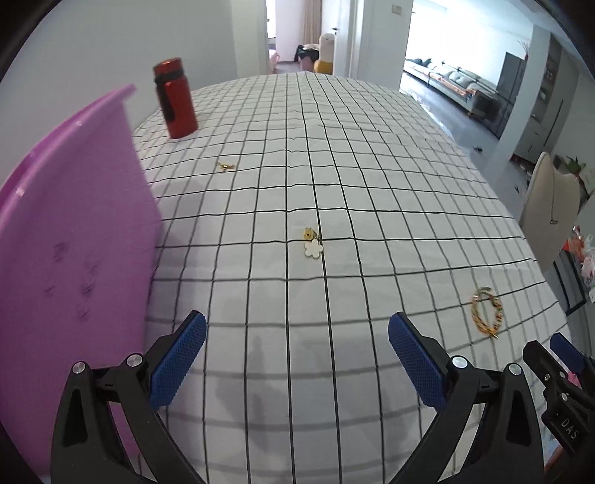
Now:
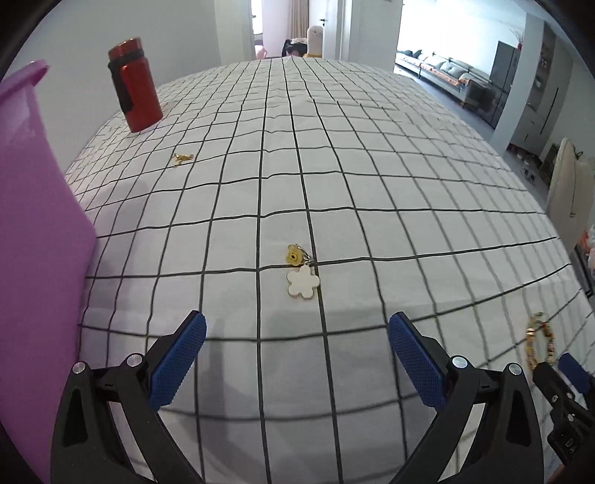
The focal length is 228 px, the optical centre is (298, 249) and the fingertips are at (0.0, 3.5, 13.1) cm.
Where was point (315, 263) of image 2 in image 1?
[320, 239]
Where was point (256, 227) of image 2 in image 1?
[285, 218]
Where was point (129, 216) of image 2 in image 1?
[190, 206]
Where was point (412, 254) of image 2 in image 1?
[382, 238]
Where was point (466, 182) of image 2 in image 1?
[436, 192]
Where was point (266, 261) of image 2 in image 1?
[291, 237]
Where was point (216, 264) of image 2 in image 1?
[260, 238]
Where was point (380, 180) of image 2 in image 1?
[367, 190]
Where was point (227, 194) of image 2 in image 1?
[264, 196]
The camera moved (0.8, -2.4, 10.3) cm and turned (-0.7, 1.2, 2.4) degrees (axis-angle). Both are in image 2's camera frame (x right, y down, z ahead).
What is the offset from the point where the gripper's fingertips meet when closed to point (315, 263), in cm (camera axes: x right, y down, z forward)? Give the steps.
Same point in image 1: (320, 239)
Lens distortion: small
Without the rotation = (320, 239) rotated by (0.7, -1.2, -2.4) degrees = (315, 235)
Disparity in y = 235 − 263 = -28 px
Pixels from centre = 235 − 249 = -14 px
Depth = (focal length × move down − pixels from centre × move ahead) ÷ disparity = (228 × (-2.4) − (-14) × 10.3) ÷ (-28) = (-547.2 − (-144.2)) ÷ (-28) = -403 ÷ (-28) = 14.4 cm
Right of the camera = (x − centre x) × depth ÷ focal length = (315 − 298) × 14.4 ÷ 228 = 1.1 cm
Down from the camera = (y − centre y) × depth ÷ focal length = (263 − 249) × 14.4 ÷ 228 = 0.9 cm
From the fingertips = (right, down, depth) − fingertips = (1.1, 0.9, 14.4) − (0.0, 3.5, 13.1) = (1.1, -2.6, 1.3) cm
Is that point where the fingertips would close? no
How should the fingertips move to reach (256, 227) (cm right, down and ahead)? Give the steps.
Same point in image 1: (285, 218)
Lens distortion: small
Without the rotation = (285, 218) rotated by (0.7, -1.2, -2.4) degrees = (279, 216)
Disparity in x = 279 − 256 = 23 px
Pixels from centre = 279 − 298 = -19 px
Depth = (focal length × move right − pixels from centre × move ahead) ÷ disparity = (228 × 0.8 − (-19) × 10.3) ÷ 23 = (182.4 − (-195.7)) ÷ 23 = 378.1 ÷ 23 = 16.4 cm
Right of the camera = (x − centre x) × depth ÷ focal length = (256 − 298) × 16.4 ÷ 228 = -3.0 cm
Down from the camera = (y − centre y) × depth ÷ focal length = (227 − 249) × 16.4 ÷ 228 = -1.6 cm
From the fingertips = (right, down, depth) − fingertips = (-3.0, -1.6, 16.4) − (0.0, 3.5, 13.1) = (-3.0, -5.1, 3.3) cm
Is that point where the fingertips would close? no
